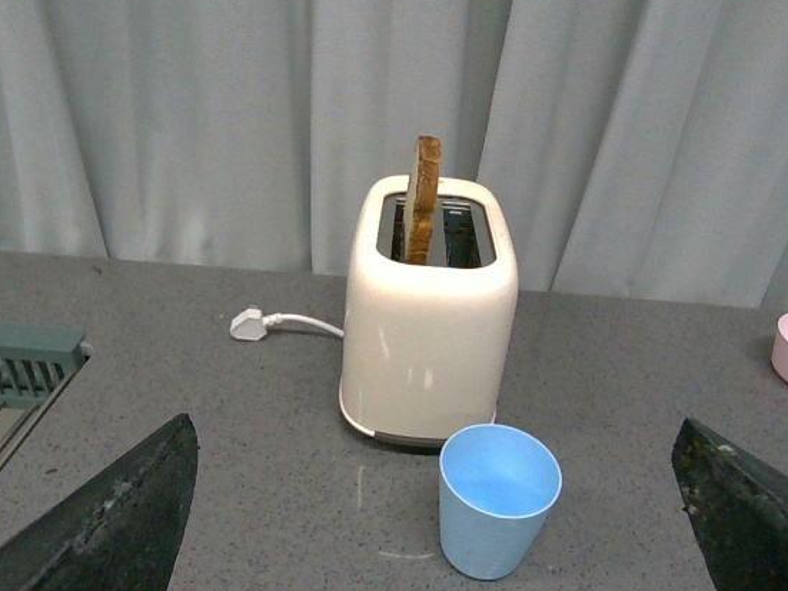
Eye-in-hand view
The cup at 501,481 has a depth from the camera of 40.7 cm.
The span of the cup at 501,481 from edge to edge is 7.3 cm.
